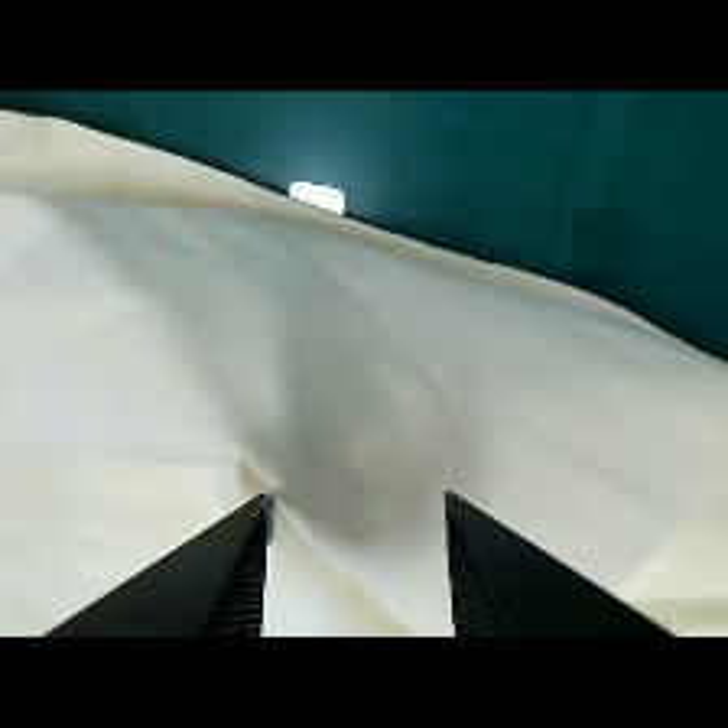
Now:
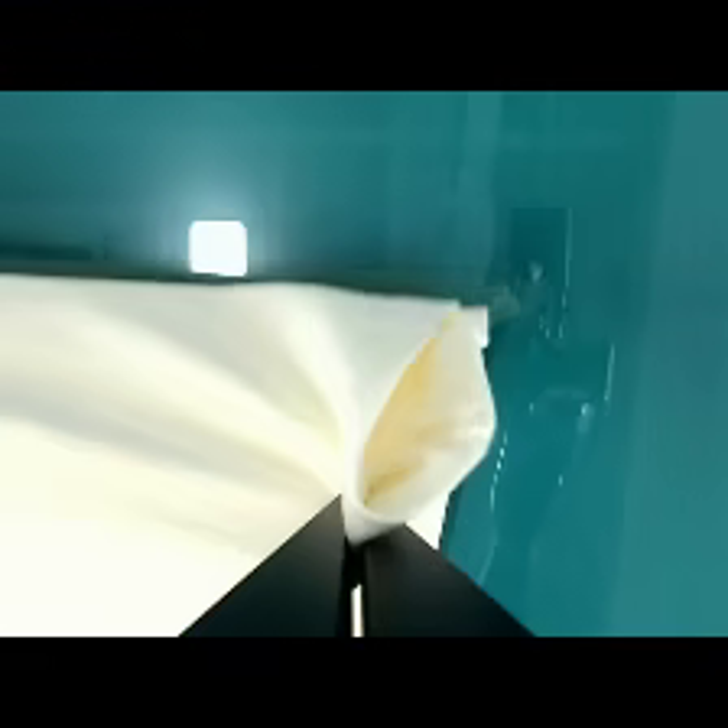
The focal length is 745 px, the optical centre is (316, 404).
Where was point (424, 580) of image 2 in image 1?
on the gripper
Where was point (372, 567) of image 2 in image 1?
on the gripper
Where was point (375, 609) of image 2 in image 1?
on the gripper
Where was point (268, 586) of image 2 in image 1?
on the gripper
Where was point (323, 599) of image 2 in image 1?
on the gripper
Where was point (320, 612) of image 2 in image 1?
on the gripper
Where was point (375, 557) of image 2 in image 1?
on the gripper
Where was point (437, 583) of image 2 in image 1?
on the gripper
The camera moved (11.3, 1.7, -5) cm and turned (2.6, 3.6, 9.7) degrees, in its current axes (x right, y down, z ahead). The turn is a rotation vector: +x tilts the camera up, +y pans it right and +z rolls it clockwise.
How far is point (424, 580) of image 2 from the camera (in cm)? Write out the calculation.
In image 1: it moves with the camera, so can't triangulate
Depth by eye ≈ 12.3 cm
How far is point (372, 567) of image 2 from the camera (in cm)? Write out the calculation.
In image 1: it moves with the camera, so can't triangulate
Depth by eye ≈ 13.4 cm
